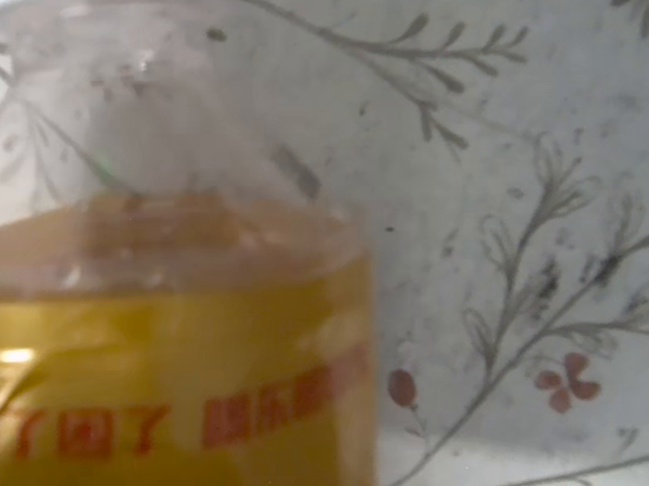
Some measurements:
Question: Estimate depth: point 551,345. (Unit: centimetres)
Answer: Estimated at 12.9 cm.

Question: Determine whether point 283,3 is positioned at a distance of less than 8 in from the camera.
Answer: yes

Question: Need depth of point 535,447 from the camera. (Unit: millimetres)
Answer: 134 mm, roughly.

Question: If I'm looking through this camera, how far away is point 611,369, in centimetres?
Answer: It's roughly 13.2 cm from the lens.

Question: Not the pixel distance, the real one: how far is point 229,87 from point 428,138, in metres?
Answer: It's about 0.038 m.

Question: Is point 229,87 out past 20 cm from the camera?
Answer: no

